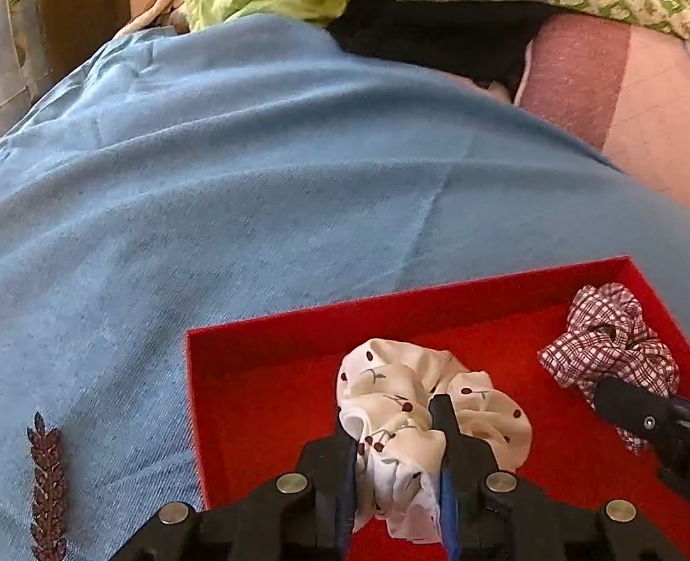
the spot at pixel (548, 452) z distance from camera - 5.6in
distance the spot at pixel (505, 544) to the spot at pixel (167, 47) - 19.6in
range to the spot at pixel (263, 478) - 5.2in
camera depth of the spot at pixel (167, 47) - 14.2in
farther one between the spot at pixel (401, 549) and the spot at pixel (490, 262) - The spot at pixel (490, 262)
